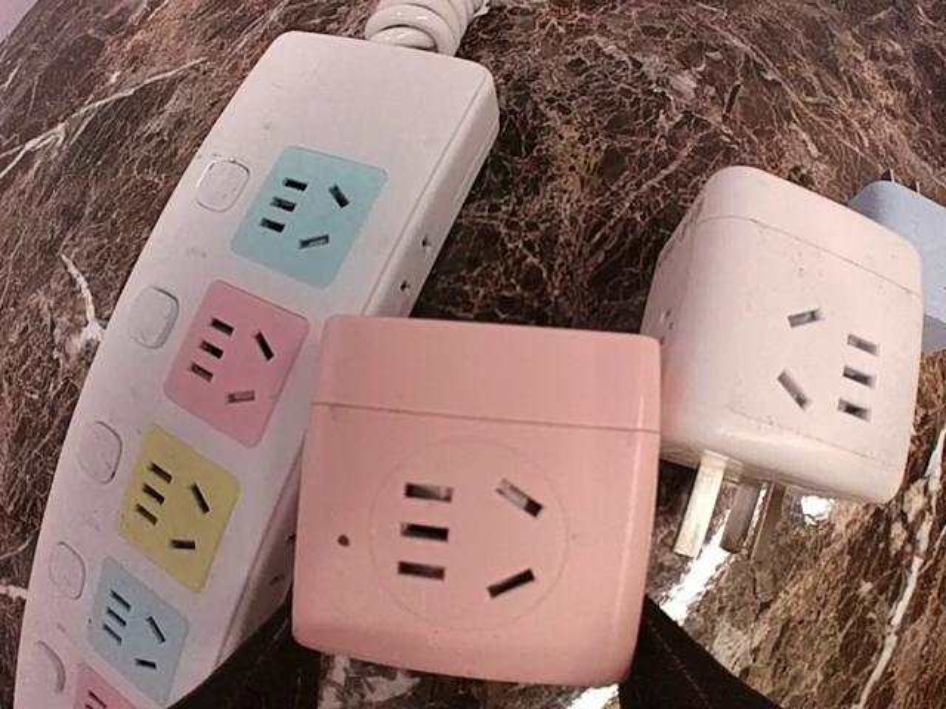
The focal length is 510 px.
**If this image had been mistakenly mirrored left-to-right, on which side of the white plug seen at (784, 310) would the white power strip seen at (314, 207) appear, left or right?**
right

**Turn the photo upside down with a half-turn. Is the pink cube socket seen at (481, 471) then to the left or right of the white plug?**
right

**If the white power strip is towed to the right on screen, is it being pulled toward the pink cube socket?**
yes

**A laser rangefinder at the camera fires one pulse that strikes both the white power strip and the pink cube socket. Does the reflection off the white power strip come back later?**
yes

